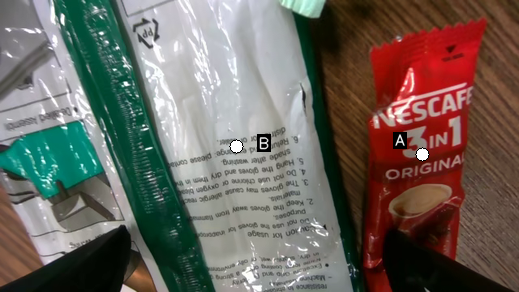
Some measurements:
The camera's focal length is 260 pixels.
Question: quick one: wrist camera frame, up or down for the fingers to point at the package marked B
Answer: up

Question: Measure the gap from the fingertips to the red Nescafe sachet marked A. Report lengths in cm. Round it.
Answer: approx. 6 cm

